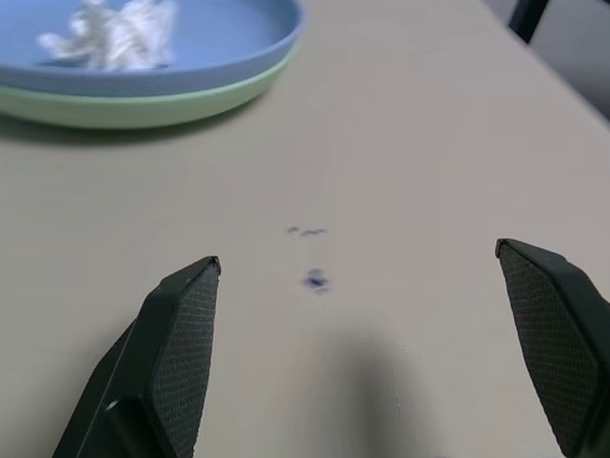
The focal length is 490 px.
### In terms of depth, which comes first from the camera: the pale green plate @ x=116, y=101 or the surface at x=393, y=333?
surface at x=393, y=333

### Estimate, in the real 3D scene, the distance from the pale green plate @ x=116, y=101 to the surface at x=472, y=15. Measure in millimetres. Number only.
391

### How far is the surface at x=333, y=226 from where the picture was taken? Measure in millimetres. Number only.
202

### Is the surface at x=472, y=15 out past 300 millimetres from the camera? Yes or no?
Yes

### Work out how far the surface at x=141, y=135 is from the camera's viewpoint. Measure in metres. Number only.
0.22

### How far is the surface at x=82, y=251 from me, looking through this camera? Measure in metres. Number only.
0.17

